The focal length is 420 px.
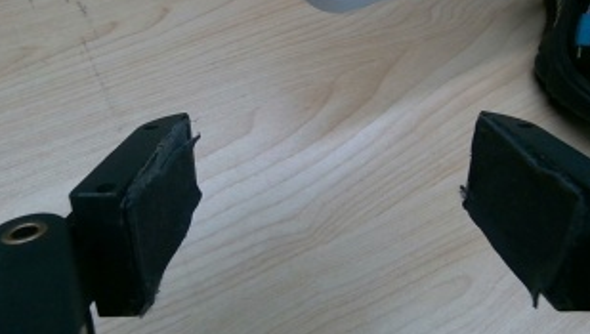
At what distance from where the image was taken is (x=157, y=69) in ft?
0.790

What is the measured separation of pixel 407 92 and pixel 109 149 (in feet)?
0.561

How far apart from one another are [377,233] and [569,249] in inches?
5.25

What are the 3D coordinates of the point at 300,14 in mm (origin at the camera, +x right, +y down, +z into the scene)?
(4, -102, 272)

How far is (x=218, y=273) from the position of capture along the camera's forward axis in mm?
190

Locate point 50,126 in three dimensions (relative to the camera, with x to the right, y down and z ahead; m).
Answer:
(-0.127, -0.021, 0.217)

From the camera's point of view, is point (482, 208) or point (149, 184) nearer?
point (149, 184)

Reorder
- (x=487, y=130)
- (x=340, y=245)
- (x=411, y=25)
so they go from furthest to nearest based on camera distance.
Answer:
(x=411, y=25) > (x=340, y=245) > (x=487, y=130)

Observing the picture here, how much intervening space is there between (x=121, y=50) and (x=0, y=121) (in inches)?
2.87

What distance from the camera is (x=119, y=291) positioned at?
7.8cm

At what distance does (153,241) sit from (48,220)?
19 mm

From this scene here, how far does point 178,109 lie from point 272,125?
0.171 feet

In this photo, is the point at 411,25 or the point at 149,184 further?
the point at 411,25

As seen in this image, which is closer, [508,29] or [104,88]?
[104,88]

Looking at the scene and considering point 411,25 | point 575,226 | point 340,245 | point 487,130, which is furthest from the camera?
point 411,25

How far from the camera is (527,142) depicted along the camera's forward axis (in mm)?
87

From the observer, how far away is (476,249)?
0.206 metres

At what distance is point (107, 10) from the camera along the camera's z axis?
0.849 ft

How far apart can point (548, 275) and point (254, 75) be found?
196 millimetres

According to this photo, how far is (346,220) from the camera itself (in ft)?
0.681

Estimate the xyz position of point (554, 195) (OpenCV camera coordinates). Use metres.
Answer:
(0.049, 0.005, 0.076)

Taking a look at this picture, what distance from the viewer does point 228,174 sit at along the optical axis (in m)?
0.213

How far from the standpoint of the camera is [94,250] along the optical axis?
0.076 m
